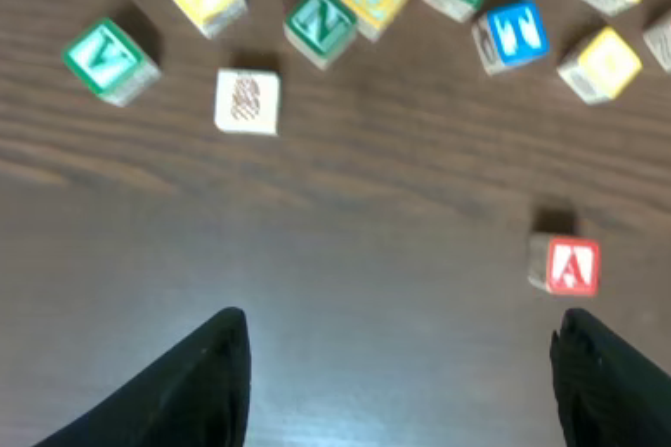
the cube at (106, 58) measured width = 3.9cm.
